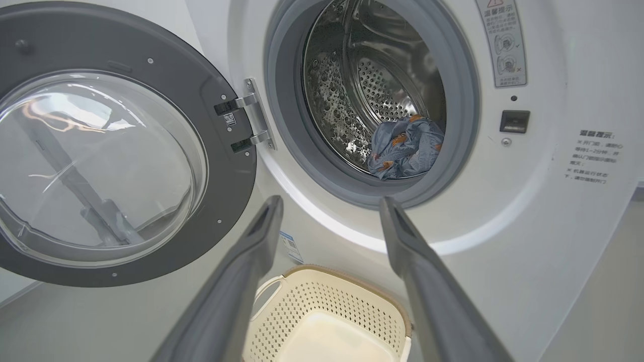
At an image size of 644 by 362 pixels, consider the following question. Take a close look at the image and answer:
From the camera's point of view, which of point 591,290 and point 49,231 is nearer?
point 591,290

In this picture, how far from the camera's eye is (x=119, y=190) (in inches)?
14.41

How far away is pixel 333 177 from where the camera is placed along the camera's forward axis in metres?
0.442

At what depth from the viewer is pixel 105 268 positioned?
1.305 ft

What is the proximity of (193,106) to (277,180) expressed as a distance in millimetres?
197

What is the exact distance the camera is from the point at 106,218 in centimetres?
37.0

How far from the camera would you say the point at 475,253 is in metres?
0.296

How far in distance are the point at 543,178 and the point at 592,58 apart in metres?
0.099

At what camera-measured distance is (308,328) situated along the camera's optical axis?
544 mm

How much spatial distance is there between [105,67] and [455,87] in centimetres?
42.4

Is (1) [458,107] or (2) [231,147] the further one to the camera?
(2) [231,147]

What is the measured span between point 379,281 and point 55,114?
1.834ft

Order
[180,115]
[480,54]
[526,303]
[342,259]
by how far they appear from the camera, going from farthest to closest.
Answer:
[342,259]
[180,115]
[526,303]
[480,54]

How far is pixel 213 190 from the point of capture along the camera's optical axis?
17.31 inches

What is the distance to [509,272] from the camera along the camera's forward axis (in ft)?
0.921

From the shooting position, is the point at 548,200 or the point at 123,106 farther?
the point at 123,106

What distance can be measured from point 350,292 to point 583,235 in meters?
0.364

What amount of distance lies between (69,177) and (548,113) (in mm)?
556

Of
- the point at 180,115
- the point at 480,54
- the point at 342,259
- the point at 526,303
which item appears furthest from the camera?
the point at 342,259

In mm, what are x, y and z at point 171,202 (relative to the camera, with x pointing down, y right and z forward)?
(40, -241, 404)

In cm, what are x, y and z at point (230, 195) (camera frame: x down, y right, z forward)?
(3.3, -16.5, 46.1)

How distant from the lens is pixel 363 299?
0.470 metres

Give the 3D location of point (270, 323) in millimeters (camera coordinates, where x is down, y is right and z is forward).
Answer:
(297, -98, 502)
